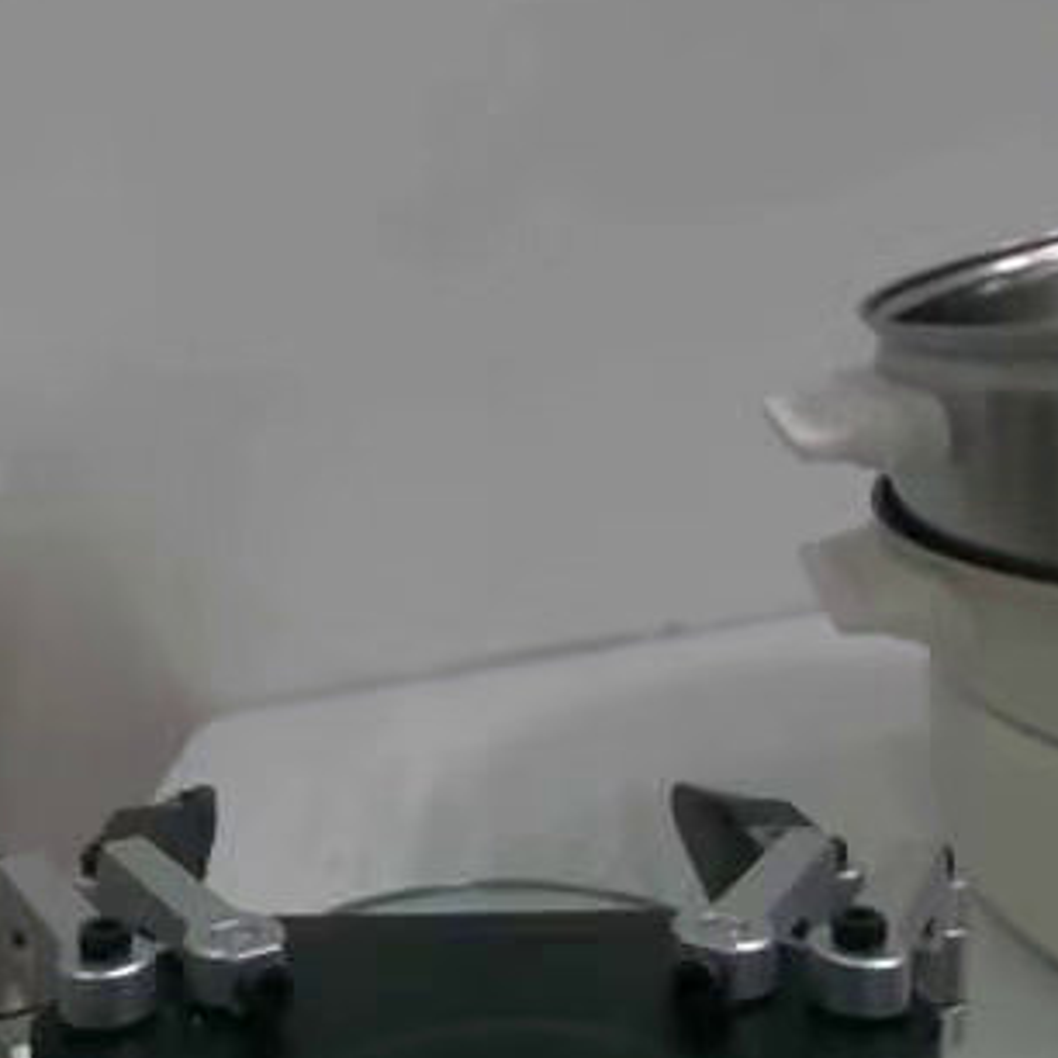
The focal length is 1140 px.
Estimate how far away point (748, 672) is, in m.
0.659
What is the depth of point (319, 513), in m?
0.743
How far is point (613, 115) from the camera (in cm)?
65.7
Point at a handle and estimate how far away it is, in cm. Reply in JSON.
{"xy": [866, 420], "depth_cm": 36.4}
